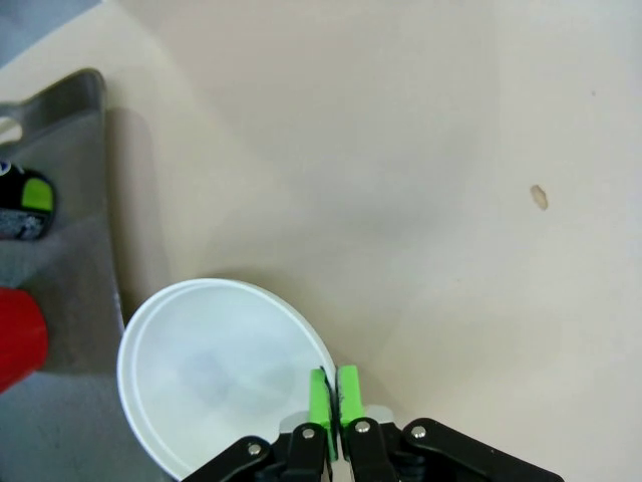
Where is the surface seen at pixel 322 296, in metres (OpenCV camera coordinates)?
(0.005, 0.024, 0.183)

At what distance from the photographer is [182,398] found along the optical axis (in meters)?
0.159

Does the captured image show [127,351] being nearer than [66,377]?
Yes

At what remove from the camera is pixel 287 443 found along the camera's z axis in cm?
9.2

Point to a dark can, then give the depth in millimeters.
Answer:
(22, 204), 180 millimeters

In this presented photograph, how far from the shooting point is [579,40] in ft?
0.607

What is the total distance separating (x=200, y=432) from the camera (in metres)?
0.157

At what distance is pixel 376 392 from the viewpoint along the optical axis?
0.185 meters

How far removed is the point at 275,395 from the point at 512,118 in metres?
0.201

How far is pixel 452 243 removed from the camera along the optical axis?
0.185 metres

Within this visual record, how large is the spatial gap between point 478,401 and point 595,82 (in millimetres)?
235

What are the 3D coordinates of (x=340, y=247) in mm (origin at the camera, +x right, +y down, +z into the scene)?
(14, -1, 183)

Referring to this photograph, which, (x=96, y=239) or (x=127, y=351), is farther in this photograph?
(x=96, y=239)

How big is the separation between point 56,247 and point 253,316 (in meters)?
0.155

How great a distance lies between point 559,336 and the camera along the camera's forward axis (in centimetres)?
18.8

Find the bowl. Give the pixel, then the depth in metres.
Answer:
[206, 373], 0.162 metres

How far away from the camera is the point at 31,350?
187mm

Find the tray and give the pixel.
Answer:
(75, 211)

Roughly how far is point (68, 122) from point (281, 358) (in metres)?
0.208
